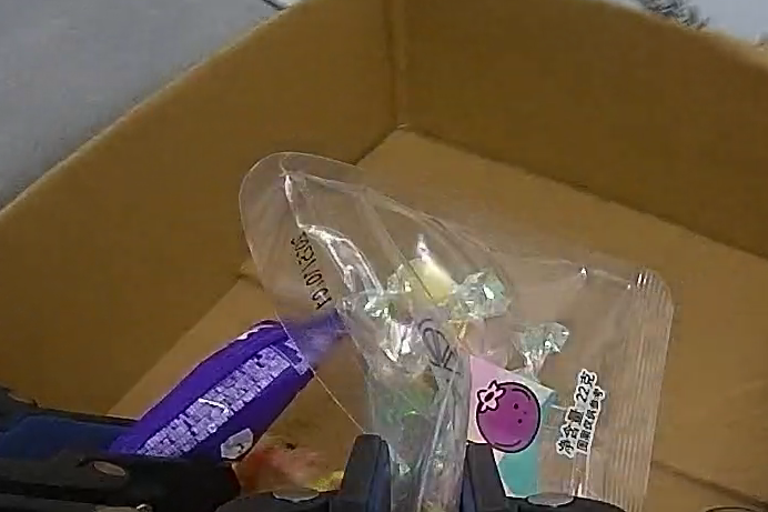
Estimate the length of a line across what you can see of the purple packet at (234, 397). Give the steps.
Physical size ≈ 2.5 cm
Edges: (202, 361), (264, 431)
Size in pixels = √((264 - 202)² + (431 - 361)²) = 94 px
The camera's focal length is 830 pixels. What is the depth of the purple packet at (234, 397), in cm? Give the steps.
Distance from the camera = focal length · physical size / size in pixels = 830 · 2.5 / 94 = 22.1 cm
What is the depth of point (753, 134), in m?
0.33
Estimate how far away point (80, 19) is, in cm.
29.7
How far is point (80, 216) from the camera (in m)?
0.27
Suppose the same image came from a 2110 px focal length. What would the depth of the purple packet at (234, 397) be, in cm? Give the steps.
Distance from the camera = focal length · physical size / size in pixels = 2110 · 2.5 / 94 = 56.1 cm
